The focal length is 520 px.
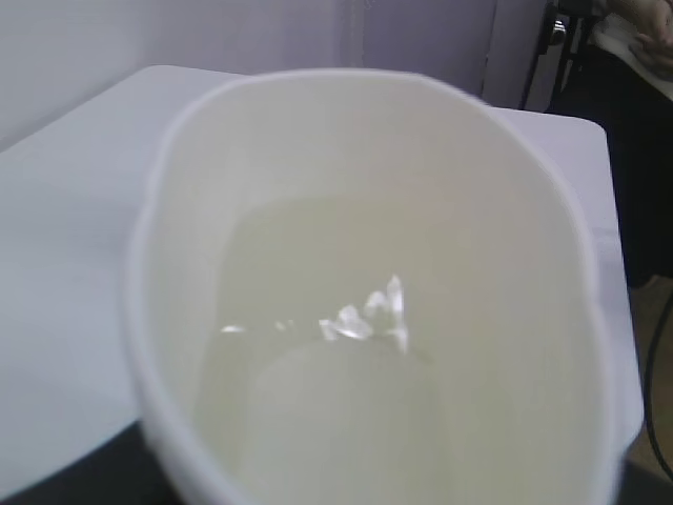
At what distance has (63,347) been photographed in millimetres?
340

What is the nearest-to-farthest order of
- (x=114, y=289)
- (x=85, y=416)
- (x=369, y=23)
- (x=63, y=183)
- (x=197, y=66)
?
(x=85, y=416) → (x=114, y=289) → (x=63, y=183) → (x=197, y=66) → (x=369, y=23)

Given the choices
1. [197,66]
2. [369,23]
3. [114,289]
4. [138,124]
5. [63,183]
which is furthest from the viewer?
[369,23]

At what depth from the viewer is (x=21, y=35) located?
1.817ft

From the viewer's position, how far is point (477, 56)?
183.0 cm

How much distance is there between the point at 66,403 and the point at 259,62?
2.979 feet

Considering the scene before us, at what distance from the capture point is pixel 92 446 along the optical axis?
0.285 m

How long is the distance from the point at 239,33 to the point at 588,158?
2.306 ft

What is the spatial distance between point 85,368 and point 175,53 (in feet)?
2.031

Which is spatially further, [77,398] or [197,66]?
[197,66]

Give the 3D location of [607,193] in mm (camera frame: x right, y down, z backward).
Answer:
(249, -39, -480)

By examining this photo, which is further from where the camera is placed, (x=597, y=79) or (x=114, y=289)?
(x=597, y=79)

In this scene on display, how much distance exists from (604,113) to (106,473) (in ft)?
4.313

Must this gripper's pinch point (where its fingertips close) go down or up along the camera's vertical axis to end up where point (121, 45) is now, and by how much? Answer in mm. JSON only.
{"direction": "up", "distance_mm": 286}

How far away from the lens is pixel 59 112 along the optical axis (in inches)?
24.69

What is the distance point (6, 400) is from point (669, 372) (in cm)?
142.0

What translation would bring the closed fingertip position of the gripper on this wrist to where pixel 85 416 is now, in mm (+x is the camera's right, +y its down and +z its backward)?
(-146, 72, -179)

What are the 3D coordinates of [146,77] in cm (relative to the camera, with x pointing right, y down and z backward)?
(-25.8, -21.5, -70.9)

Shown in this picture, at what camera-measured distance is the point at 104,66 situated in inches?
26.74

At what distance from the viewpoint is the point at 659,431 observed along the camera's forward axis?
1157 millimetres

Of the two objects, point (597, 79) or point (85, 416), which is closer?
point (85, 416)

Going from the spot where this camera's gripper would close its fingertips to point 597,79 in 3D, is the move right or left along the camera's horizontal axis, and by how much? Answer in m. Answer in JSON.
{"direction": "right", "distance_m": 0.598}

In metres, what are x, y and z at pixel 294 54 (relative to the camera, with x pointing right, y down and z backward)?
(-0.101, -0.439, -1.258)

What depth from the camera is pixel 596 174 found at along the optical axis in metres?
0.506

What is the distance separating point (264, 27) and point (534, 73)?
0.739 m

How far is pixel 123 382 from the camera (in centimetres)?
31.8

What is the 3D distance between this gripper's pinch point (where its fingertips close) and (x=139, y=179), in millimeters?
437
